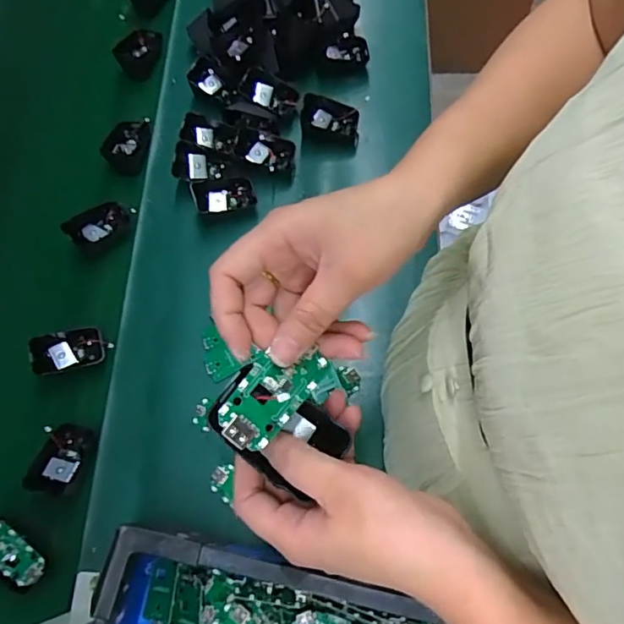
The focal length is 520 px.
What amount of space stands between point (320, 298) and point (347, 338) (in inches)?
1.23

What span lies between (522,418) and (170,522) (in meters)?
0.407

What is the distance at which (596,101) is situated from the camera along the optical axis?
19.0 cm

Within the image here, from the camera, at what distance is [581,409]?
16.4 cm

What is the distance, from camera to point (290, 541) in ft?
0.796

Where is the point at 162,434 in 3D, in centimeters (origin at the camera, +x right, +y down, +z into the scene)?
(-15.2, 12.4, 52.8)

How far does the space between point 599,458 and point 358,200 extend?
0.149m

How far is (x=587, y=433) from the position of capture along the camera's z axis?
0.162 metres

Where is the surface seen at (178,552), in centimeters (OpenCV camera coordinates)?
(-10.4, 18.8, 40.5)

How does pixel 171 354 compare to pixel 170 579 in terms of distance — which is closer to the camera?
pixel 170 579

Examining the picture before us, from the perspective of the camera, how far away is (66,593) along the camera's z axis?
479 millimetres

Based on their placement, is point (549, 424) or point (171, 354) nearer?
point (549, 424)

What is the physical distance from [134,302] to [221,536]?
25.6 centimetres

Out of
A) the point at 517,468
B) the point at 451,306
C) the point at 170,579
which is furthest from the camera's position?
the point at 170,579

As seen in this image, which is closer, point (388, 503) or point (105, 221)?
point (388, 503)

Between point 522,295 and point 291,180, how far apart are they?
0.460 meters

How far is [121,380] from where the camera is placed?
0.537 m

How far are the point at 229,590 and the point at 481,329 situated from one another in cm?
35.2

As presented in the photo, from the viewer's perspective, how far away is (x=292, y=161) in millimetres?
624

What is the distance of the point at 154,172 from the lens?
63.3cm

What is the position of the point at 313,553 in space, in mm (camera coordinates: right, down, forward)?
(1, 110, 237)

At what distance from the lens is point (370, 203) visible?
24.8cm

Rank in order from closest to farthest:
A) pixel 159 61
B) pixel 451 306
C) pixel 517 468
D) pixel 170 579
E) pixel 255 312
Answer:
pixel 517 468 → pixel 255 312 → pixel 451 306 → pixel 170 579 → pixel 159 61
